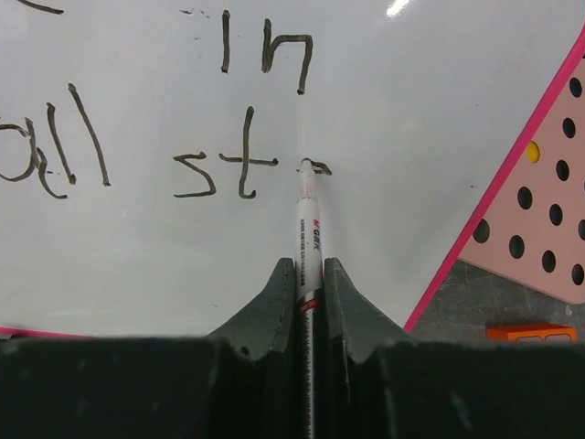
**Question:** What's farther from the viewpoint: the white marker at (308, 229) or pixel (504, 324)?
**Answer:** pixel (504, 324)

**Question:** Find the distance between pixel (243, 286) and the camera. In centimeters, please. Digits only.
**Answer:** 24.7

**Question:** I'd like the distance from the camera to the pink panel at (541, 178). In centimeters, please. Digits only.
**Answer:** 33.3

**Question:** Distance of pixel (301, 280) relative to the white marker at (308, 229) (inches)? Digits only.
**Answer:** 1.2

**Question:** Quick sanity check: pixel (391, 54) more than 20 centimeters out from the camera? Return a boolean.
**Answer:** false

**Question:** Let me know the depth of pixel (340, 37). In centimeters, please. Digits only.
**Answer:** 15.1

